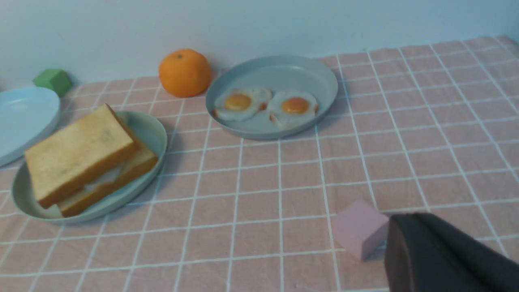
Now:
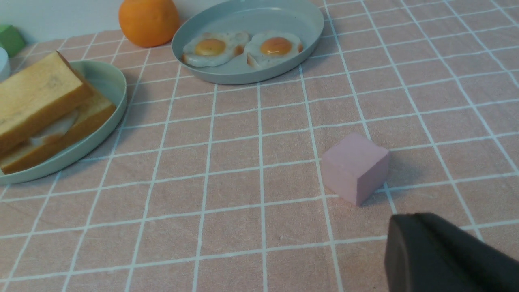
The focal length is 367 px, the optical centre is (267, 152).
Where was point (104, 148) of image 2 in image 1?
[146, 193]
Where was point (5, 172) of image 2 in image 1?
[64, 214]
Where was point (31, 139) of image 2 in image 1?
[86, 186]
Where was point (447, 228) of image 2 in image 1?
on the gripper
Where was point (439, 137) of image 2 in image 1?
[432, 200]
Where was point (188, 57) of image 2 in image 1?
[218, 112]
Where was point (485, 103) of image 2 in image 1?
[474, 171]
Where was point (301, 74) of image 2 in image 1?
[317, 133]
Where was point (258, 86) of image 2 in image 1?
[278, 142]
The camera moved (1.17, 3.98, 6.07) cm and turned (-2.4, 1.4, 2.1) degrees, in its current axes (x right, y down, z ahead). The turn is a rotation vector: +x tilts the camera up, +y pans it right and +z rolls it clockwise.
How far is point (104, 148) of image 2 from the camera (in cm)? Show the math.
In image 1: (146, 193)
Lens distortion: small
Without the rotation = (146, 193) rotated by (2.4, -1.4, -2.1) degrees = (138, 182)
Disparity in x = 138 - 104 = 34 px
Pixels from centre = 138 - 267 = -129 px
Depth = (focal length * move right - pixels from centre * move ahead) / disparity = (367 * 1.17 - (-129) * 6.07) / 34 = (429.39 - (-783.03)) / 34 = 1212.42 / 34 = 35.7 cm
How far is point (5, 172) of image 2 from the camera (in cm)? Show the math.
In image 1: (64, 214)
Lens distortion: small
Without the rotation = (64, 214) rotated by (2.4, -1.4, -2.1) degrees = (56, 207)
Disparity in x = 56 - 5 = 51 px
Pixels from centre = 56 - 267 = -211 px
Depth = (focal length * move right - pixels from centre * move ahead) / disparity = (367 * 1.17 - (-211) * 6.07) / 51 = (429.39 - (-1280.77)) / 51 = 1710.16 / 51 = 33.5 cm
